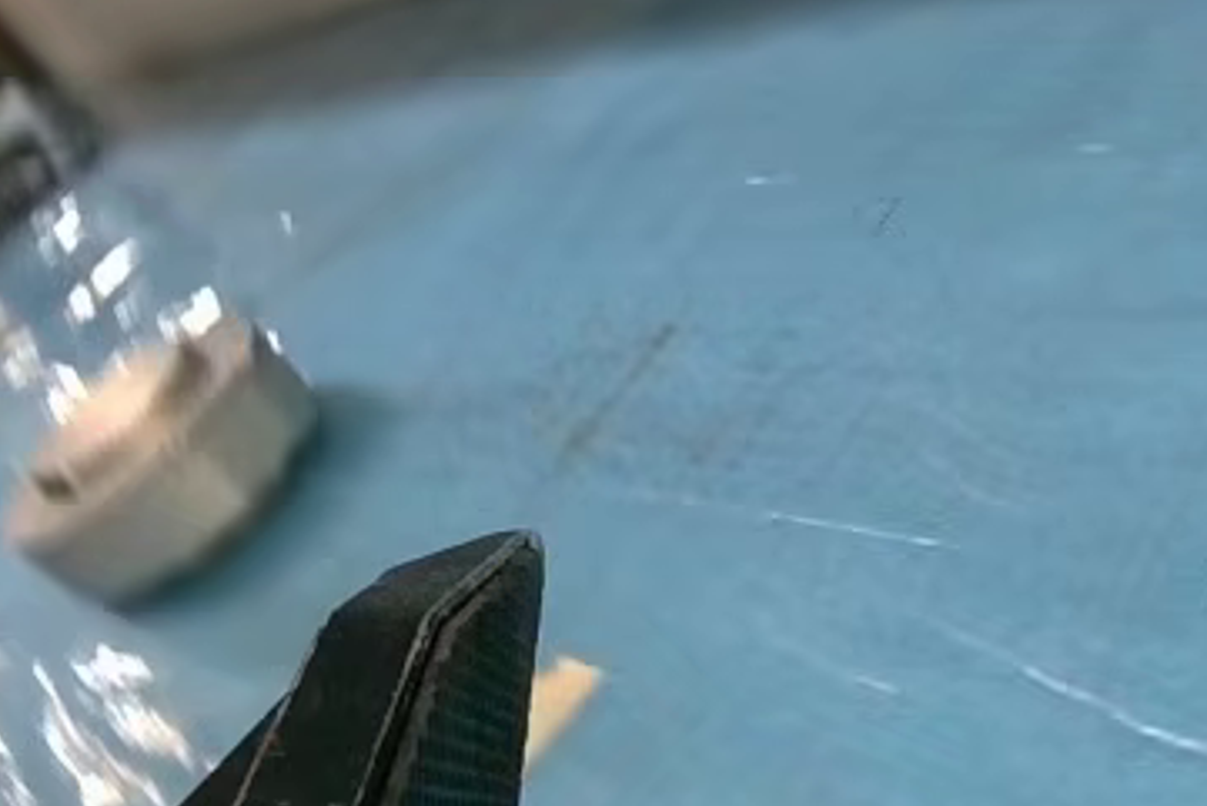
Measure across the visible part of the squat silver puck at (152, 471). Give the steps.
Actual size ≈ 9.1 cm
Edges: (51, 573), (276, 349)
Size in the image = √((276 − 51)² + (573 − 349)²) = 317 px
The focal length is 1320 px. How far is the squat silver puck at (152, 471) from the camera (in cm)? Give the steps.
Depth = focal length × actual size / size in the image = 1320 × 9.1 / 317 = 37.9 cm
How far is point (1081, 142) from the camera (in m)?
0.323
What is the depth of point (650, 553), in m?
0.286
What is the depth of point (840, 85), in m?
0.410
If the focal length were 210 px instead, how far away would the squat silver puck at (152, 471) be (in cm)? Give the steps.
Depth = focal length × actual size / size in the image = 210 × 9.1 / 317 = 6.0 cm
